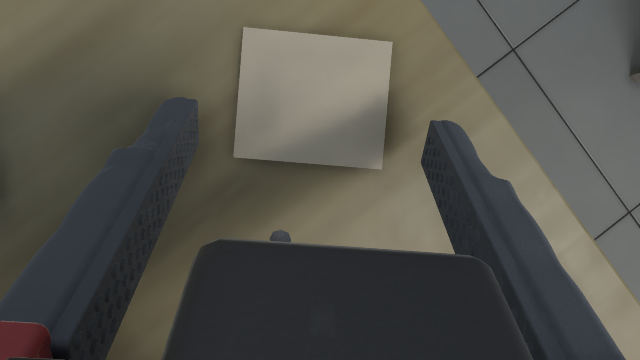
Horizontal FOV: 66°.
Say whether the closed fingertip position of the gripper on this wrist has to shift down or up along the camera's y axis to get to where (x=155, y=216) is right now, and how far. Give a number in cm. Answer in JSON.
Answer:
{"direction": "down", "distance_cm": 2.5}

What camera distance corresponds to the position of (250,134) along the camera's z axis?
0.190 metres

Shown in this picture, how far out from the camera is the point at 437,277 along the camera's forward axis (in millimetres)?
48

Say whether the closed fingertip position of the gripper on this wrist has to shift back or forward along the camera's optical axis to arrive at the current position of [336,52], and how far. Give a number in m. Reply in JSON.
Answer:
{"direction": "forward", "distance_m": 0.023}

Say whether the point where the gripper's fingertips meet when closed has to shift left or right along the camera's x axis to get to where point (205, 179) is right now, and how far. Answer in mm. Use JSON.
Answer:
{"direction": "left", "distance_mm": 42}

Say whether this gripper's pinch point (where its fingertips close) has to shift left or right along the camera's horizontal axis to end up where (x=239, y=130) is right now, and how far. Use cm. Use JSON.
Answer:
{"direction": "left", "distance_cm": 2.9}

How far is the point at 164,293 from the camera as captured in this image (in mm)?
192

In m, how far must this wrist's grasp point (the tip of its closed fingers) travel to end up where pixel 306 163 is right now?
0.028

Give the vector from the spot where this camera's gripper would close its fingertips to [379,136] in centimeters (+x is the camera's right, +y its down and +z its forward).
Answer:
(2.6, -0.1, 2.5)

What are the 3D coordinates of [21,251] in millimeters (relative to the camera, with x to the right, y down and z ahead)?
(-114, 27, 188)

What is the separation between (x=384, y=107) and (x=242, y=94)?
2.18 inches

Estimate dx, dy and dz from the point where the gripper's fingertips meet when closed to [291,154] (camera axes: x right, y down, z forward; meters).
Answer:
(-0.009, 0.007, 0.023)

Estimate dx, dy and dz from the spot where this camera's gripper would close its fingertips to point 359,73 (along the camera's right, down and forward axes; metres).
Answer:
(0.017, -0.025, 0.023)

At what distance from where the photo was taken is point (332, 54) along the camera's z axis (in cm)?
19.0

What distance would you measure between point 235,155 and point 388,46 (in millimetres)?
73

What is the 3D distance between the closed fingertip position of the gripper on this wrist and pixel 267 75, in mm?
36

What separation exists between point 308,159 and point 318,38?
47 millimetres

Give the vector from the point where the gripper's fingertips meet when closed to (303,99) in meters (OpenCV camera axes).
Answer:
(-0.004, -0.014, 0.021)

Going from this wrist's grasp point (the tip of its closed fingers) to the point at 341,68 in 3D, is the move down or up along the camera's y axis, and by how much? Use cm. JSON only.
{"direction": "up", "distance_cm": 2.6}

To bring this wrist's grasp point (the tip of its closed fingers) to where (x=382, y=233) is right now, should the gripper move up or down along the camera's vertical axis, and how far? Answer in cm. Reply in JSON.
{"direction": "down", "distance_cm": 3.8}
